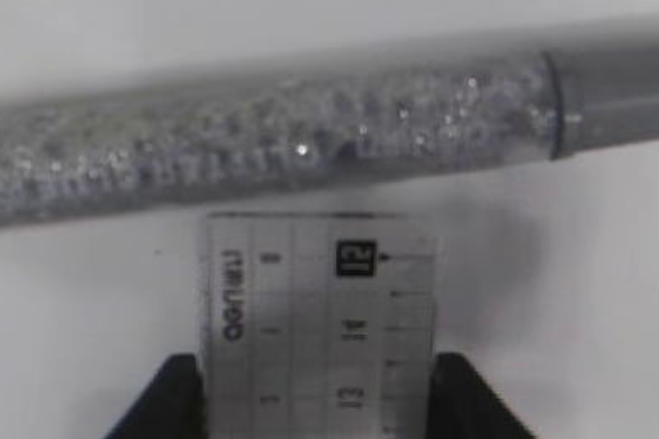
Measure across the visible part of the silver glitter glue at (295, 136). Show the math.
Real span ≈ 1.3 cm
Opposite edges: (289, 80), (302, 188)
Span in the image = √((302 − 289)² + (188 − 80)²) = 109 px
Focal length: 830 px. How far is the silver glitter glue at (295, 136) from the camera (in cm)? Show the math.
Depth = focal length × real span / span in the image = 830 × 1.3 / 109 = 9.9 cm
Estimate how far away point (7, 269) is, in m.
0.115
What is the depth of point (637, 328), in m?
0.124
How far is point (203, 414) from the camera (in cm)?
10.4
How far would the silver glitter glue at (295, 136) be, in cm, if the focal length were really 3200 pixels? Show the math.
Depth = focal length × real span / span in the image = 3200 × 1.3 / 109 = 38.2 cm
